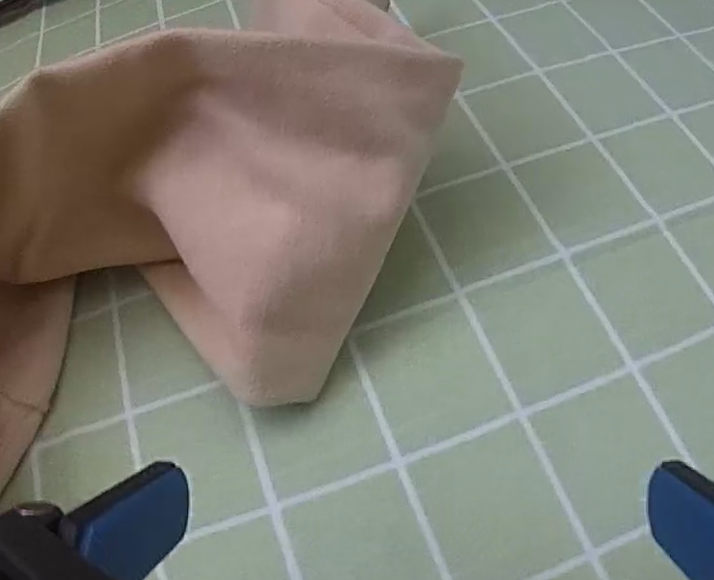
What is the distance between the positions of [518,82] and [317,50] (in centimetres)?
12.7

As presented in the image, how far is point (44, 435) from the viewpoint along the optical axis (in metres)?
0.223

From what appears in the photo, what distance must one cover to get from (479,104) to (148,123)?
140mm

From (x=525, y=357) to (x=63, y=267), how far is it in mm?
159

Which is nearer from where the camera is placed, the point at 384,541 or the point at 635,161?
the point at 384,541

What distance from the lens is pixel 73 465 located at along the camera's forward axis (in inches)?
8.45

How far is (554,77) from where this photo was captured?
11.26 inches

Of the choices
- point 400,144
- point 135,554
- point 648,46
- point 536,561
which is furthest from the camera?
point 648,46

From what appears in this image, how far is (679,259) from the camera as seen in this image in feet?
0.733

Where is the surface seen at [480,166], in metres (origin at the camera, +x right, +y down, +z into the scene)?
(0.046, -0.046, 0.261)

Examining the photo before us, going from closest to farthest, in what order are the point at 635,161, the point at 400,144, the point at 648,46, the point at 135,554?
1. the point at 135,554
2. the point at 400,144
3. the point at 635,161
4. the point at 648,46

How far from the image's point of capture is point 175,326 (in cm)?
24.1

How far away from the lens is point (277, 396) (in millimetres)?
206

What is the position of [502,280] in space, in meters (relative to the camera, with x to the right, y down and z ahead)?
(0.048, -0.003, 0.230)

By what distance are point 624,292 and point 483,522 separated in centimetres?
8.9

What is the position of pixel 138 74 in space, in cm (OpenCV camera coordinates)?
(-6.4, -6.1, 19.1)

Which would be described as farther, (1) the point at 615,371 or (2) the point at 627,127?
(2) the point at 627,127

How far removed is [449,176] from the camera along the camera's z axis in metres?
0.261

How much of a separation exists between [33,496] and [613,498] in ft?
0.591

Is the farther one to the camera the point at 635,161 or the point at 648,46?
the point at 648,46

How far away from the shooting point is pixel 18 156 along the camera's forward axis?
0.644 ft

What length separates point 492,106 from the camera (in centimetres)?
28.0

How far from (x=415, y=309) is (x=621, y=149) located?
10.6 centimetres
